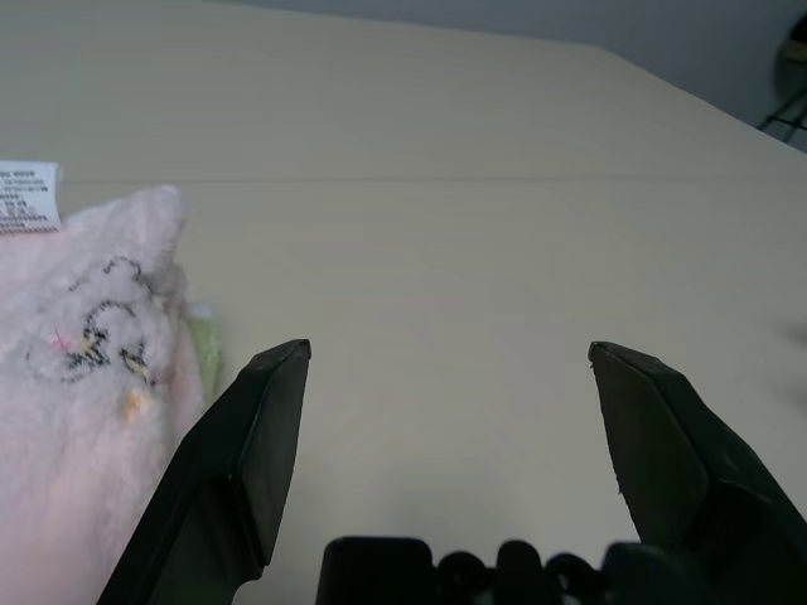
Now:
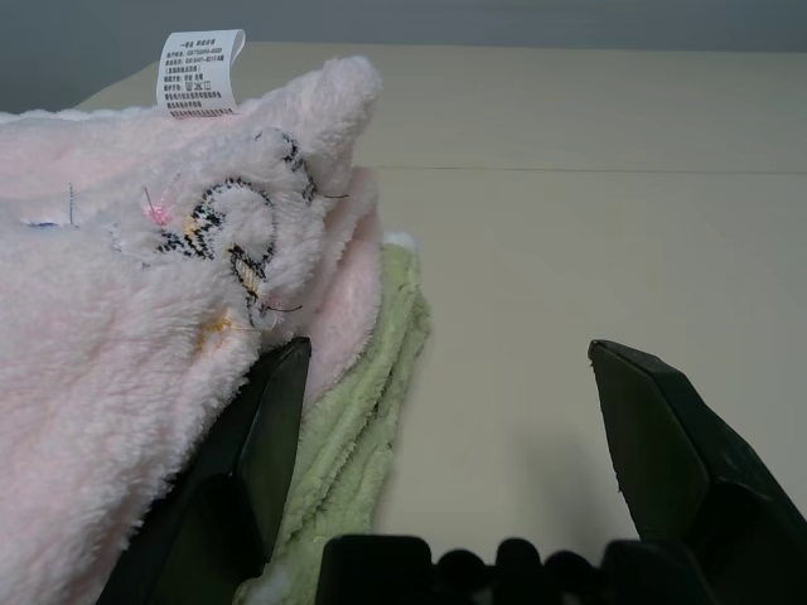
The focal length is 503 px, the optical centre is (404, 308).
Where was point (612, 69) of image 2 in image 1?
[383, 51]
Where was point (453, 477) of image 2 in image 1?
hidden
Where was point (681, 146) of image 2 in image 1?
[429, 147]
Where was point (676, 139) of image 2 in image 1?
[426, 139]
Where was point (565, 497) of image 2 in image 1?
[316, 472]
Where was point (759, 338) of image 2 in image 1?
[455, 329]
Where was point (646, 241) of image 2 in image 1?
[390, 249]
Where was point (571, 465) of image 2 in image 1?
[322, 448]
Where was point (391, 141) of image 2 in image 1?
[170, 143]
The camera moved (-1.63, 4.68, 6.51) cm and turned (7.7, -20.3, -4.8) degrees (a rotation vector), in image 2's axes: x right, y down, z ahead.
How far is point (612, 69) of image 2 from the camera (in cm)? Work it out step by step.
Same point in image 1: (383, 51)
Lens distortion: small
Corrected for the turn = (383, 51) rotated by (-7.7, 20.3, 4.8) degrees = (582, 127)
Parallax in y = 127 - 69 = 58 px
Pixels from centre = 127 - 308 = -181 px
Depth = (focal length × move down - pixels from centre × move ahead) / parallax = (503 × 4.68 - (-181) × 6.51) / 58 = (2354.04 - (-1178.31)) / 58 = 3532.35 / 58 = 60.9 cm
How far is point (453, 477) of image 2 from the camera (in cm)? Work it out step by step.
Same point in image 1: hidden, so can't triangulate
Depth by eye ≈ 15.7 cm
